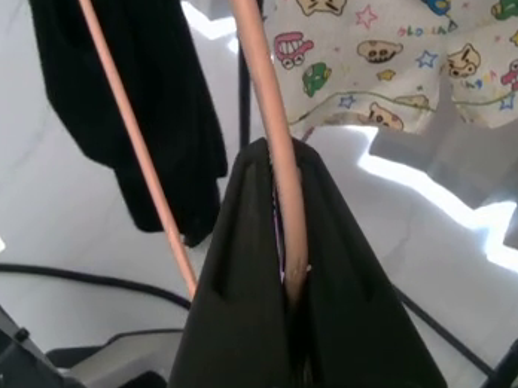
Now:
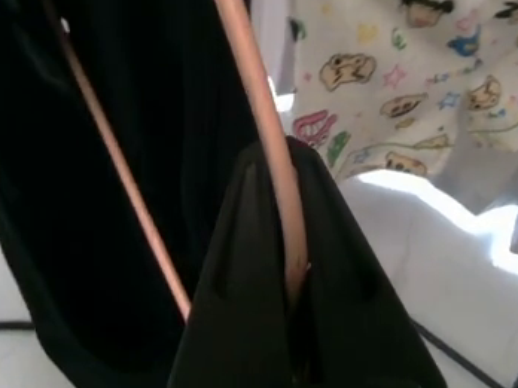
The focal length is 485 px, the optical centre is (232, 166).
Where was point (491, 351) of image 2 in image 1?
[479, 332]
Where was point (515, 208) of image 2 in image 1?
[512, 205]
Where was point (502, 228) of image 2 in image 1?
[498, 224]
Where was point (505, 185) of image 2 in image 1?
[501, 179]
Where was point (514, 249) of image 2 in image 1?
[507, 242]
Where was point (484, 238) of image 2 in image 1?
[480, 233]
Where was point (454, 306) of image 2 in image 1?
[447, 289]
